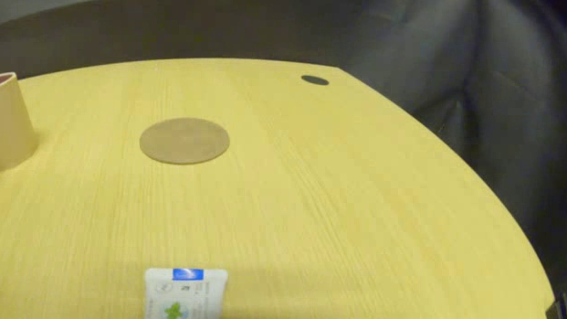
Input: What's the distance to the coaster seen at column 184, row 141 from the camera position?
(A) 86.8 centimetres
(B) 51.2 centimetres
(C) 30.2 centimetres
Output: C
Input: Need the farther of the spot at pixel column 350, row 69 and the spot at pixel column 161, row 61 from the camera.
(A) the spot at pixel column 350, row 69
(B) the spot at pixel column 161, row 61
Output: A
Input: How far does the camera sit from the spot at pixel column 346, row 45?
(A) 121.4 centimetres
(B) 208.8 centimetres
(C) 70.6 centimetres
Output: C
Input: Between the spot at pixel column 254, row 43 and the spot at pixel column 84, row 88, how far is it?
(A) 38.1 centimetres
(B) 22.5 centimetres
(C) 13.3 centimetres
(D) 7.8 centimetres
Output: A
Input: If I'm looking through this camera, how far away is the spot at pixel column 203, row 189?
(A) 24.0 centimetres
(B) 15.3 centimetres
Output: A
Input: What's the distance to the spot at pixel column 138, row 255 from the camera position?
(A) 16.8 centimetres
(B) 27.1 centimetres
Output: A
